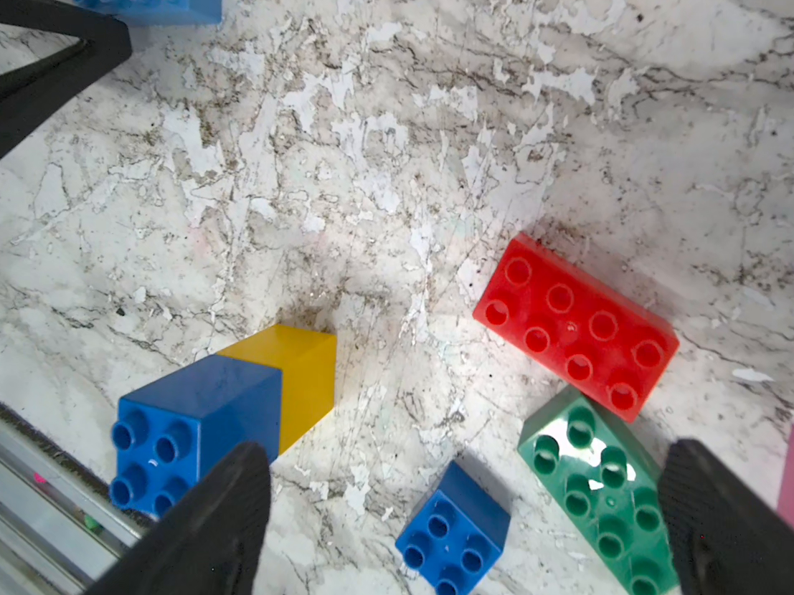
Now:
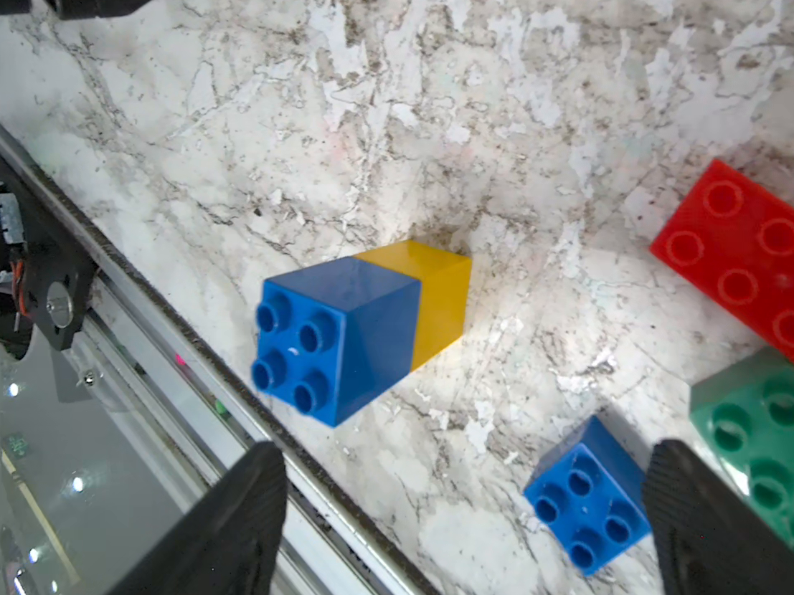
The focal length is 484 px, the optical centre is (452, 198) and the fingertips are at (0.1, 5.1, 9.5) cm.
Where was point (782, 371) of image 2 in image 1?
[580, 401]
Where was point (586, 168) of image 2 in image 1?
[425, 247]
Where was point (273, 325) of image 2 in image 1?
[130, 442]
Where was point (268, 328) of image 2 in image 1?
[125, 445]
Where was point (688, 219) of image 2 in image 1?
[495, 290]
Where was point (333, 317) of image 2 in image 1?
[189, 425]
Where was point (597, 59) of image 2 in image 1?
[424, 155]
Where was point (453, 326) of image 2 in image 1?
[324, 400]
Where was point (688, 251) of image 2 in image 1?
[498, 315]
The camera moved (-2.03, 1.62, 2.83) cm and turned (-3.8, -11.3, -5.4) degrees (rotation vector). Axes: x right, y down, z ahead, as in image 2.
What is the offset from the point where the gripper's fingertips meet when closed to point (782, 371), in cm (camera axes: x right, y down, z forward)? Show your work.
Same point in image 1: (580, 401)
Lens distortion: small
With the camera's turn undone = (580, 401) rotated by (3.8, 11.3, 5.4) degrees = (664, 393)
Disparity in x = 664 − 782 = -118 px
Pixels from centre = 664 − 452 = 212 px
Depth = (focal length × move right − pixels from centre × move ahead) ÷ disparity = (484 × (-2.03) − 212 × 2.83) ÷ (-118) = (-982.52 − 599.96) ÷ (-118) = -1582.48 ÷ (-118) = 13.4 cm
Right of the camera ≈ 9.2 cm
Down from the camera ≈ 4.5 cm
From the fingertips = (right, down, depth) − fingertips = (9.2, 4.5, 13.4) − (0.1, 5.1, 9.5) = (9.1, -0.6, 3.9) cm
If I closed now, would that point be between the fingertips? no
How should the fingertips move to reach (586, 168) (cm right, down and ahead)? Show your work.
Same point in image 1: (425, 247)
Lens distortion: small
With the camera's turn undone = (425, 247) rotated by (3.8, 11.3, 5.4) degrees = (518, 217)
Disparity in x = 518 − 586 = -68 px
Pixels from centre = 518 − 452 = 66 px
Depth = (focal length × move right − pixels from centre × move ahead) ÷ disparity = (484 × (-2.03) − 66 × 2.83) ÷ (-68) = (-982.52 − 186.78) ÷ (-68) = -1169.3 ÷ (-68) = 17.2 cm
Right of the camera = (x − centre x) × depth ÷ focal length = (586 − 452) × 17.2 ÷ 484 = 4.8 cm
Down from the camera = (y − centre y) × depth ÷ focal length = (168 − 198) × 17.2 ÷ 484 = -1.1 cm
From the fingertips = (right, down, depth) − fingertips = (4.8, -1.1, 17.2) − (0.1, 5.1, 9.5) = (4.7, -6.2, 7.7) cm
If I closed now, would that point be between the fingertips? no
